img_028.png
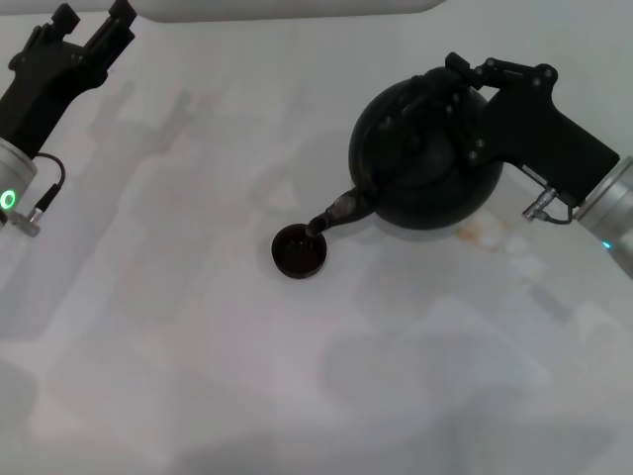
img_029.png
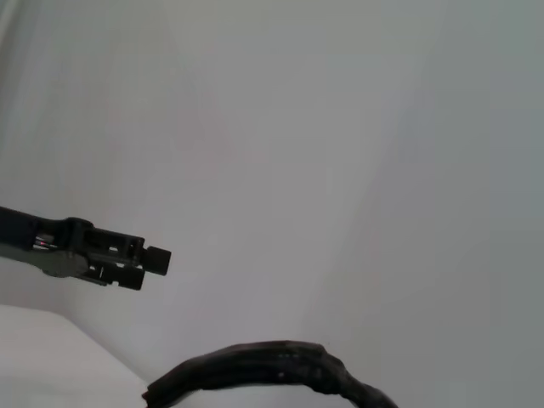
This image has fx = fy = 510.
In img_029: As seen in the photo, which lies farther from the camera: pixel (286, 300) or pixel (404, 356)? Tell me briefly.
My answer is pixel (286, 300).
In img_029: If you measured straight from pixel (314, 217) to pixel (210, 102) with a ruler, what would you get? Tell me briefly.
About 23.1 cm, straight-line.
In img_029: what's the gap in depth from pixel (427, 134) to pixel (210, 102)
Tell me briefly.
Roughly 17.4 cm farther from the camera.
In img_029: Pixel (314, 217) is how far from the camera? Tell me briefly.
About 54.6 cm.
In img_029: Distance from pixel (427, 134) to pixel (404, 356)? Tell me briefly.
20.8 cm
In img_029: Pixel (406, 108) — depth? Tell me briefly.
Depth: 51.6 cm.
